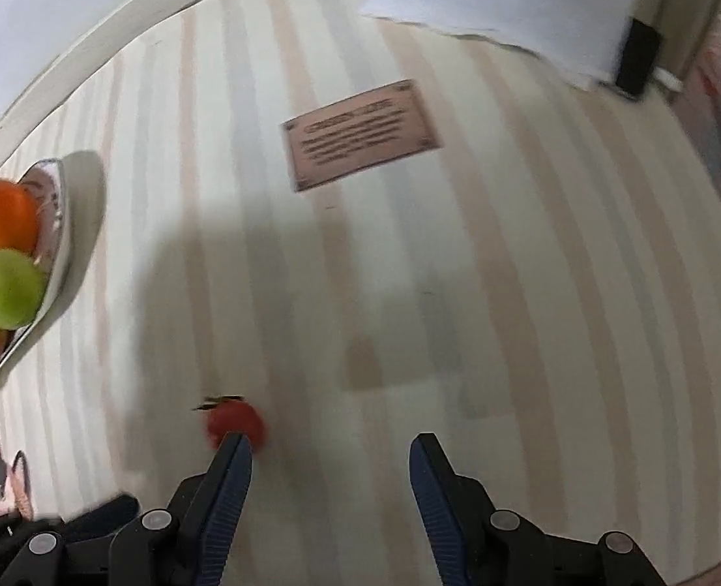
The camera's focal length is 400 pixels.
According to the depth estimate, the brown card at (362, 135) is 19.3 centimeters from the camera.
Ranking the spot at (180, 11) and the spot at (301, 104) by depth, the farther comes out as the spot at (180, 11).
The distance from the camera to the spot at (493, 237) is 16.5 centimeters.
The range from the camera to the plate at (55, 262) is 20.8 centimeters.
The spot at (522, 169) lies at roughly 16.8 centimeters from the camera.
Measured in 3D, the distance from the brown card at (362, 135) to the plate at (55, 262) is 20.6 centimeters.
